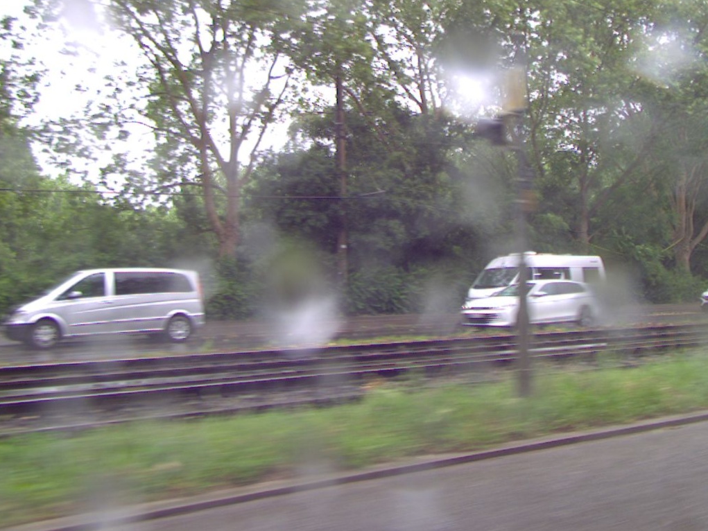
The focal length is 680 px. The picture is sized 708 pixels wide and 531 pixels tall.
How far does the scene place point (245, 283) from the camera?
25.4m

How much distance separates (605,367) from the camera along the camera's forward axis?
7.70 meters

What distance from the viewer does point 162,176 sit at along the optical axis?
114 ft

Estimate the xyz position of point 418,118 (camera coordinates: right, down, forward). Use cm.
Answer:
(270, -596, 2868)

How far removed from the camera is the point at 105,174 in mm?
31392

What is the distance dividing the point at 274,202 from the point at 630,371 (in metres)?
21.2

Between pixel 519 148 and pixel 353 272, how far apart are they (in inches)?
838

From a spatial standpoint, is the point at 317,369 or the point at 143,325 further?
the point at 143,325

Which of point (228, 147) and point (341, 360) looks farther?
point (228, 147)

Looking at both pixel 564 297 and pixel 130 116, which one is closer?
pixel 564 297

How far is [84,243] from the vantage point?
2300 centimetres

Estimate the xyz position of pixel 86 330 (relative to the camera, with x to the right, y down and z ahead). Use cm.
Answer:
(-646, 149, 1638)

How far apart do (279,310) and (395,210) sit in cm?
761

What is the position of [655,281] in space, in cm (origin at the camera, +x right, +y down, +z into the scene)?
(1742, 89, 3974)

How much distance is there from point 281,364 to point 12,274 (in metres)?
15.4

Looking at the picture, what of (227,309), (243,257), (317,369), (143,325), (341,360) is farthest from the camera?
(243,257)

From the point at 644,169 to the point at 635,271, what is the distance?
9406mm

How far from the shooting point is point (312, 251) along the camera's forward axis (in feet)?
94.7

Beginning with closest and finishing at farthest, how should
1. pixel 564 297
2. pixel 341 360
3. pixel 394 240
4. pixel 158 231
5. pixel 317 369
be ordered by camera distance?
pixel 317 369, pixel 341 360, pixel 564 297, pixel 158 231, pixel 394 240

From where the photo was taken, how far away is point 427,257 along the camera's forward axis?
101 ft

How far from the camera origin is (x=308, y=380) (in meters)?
8.74

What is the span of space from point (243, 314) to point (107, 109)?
12.4 metres

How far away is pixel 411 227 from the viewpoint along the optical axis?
29.2 meters
